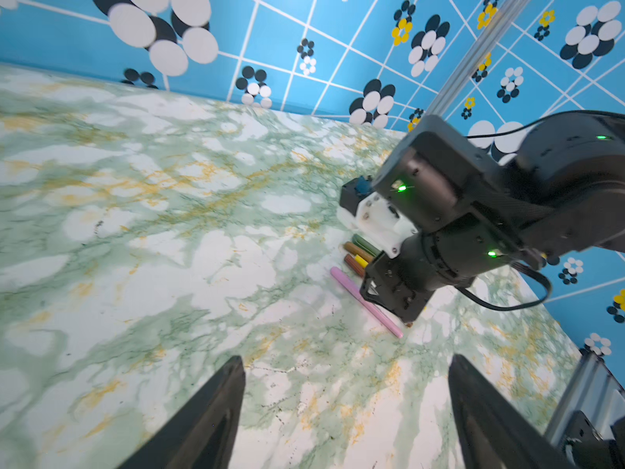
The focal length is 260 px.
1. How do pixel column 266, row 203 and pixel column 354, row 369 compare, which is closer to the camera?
Pixel column 354, row 369
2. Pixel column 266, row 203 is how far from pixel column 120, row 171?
Approximately 18.6 centimetres
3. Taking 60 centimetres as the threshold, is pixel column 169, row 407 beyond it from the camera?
No
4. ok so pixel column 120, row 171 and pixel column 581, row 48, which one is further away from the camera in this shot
Pixel column 581, row 48
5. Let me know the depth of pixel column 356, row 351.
Approximately 34.7 centimetres
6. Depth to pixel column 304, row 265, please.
Approximately 39.1 centimetres
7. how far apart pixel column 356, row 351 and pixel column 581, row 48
Approximately 77.7 centimetres
